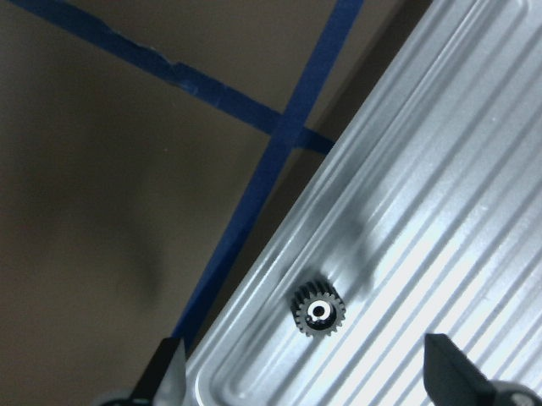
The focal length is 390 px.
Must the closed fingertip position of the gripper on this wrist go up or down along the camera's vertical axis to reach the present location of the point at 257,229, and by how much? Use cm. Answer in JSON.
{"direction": "up", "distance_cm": 4.6}

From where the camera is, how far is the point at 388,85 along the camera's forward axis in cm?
15.9

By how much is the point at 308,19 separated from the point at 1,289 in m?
0.17

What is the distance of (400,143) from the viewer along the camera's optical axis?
163mm

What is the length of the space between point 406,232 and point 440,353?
2.10 inches

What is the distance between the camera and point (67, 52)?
6.18 inches

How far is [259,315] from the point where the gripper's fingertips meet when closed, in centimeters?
2.3

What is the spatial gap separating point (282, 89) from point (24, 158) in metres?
0.11

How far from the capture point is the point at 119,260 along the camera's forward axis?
169 mm

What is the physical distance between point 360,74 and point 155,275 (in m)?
0.12

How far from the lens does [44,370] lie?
0.18 metres

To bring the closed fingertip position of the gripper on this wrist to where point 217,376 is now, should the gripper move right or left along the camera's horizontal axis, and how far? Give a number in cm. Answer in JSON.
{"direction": "left", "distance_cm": 3.6}

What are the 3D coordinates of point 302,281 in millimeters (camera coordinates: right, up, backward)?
(13, -34, -170)

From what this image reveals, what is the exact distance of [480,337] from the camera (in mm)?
176

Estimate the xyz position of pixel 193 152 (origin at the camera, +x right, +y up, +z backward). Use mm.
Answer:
(-33, 21, -163)

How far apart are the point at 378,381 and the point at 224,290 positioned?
81 millimetres

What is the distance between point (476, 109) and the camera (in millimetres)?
162

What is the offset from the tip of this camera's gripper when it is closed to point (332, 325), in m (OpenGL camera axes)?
(0.012, 0.008, 0.000)

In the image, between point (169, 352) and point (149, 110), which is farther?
point (149, 110)

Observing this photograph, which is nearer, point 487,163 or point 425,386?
point 425,386

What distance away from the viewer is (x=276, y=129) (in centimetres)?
16.3

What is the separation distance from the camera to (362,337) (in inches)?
6.87

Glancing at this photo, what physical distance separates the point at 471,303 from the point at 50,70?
0.665 ft

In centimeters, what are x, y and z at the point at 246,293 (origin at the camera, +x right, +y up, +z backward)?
(-1.1, -3.9, -17.0)

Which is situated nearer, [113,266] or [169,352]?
[169,352]
